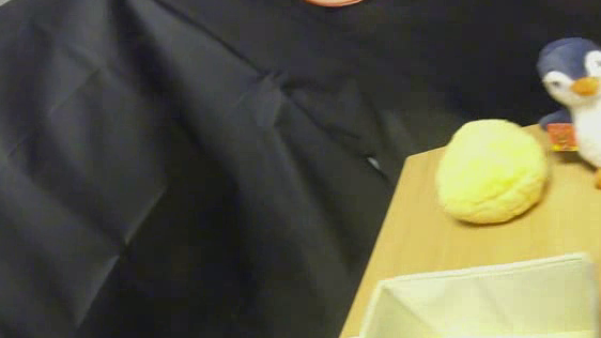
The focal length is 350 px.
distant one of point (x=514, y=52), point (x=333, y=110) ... Point (x=333, y=110)
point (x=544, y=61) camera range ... 14.0 in
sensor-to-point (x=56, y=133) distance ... 29.1 in
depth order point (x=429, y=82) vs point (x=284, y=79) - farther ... Point (x=284, y=79)
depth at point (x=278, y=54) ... 38.0 in
